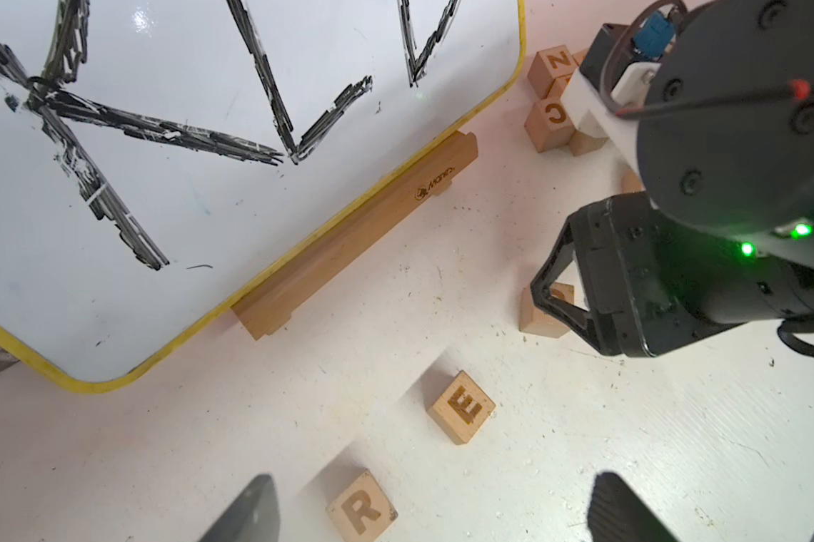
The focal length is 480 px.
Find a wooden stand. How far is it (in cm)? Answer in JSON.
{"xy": [263, 308], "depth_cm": 27.7}
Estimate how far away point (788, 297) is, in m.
0.18
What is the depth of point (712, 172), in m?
0.13
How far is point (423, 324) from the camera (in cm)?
34.0
